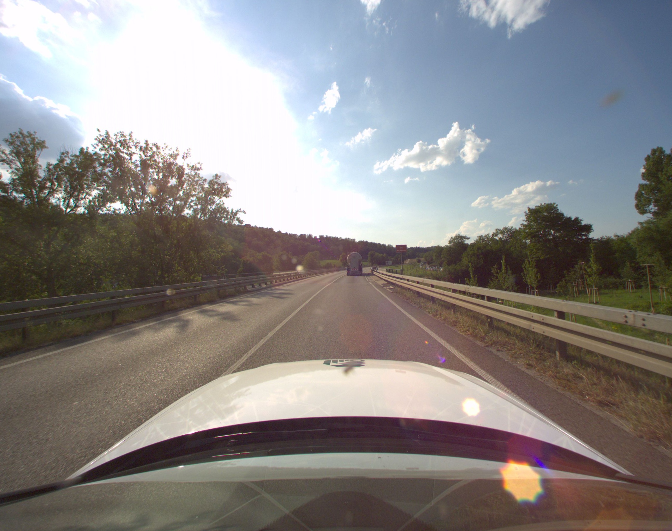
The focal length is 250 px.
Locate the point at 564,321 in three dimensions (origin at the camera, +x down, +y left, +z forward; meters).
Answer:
(0.80, -3.16, 3.55)

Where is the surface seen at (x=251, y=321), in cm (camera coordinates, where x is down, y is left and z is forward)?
(157, 246, 691)

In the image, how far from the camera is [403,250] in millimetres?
20837

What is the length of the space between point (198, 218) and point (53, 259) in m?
13.6

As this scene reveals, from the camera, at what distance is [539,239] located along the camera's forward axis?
165 ft

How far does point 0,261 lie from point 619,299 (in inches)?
2638

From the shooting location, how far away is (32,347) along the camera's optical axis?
5010 mm

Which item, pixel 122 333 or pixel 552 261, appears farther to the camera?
pixel 552 261

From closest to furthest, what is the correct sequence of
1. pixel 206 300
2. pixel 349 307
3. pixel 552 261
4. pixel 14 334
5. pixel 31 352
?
pixel 31 352
pixel 14 334
pixel 349 307
pixel 206 300
pixel 552 261

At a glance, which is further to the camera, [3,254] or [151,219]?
[3,254]

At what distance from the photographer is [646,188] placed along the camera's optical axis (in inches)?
2402

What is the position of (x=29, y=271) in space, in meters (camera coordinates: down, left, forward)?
(0.74, 33.31, 26.93)

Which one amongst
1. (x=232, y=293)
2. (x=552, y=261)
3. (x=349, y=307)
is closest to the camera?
(x=349, y=307)

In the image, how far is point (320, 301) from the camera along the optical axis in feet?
34.8

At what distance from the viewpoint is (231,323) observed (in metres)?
6.76

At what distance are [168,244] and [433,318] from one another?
3320 cm

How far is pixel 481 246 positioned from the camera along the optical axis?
1855 inches

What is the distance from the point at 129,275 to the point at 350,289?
28.3 metres

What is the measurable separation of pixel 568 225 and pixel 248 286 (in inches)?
2389

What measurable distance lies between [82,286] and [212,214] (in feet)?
45.8

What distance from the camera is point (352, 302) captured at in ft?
33.6

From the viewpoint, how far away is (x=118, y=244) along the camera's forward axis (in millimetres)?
28783
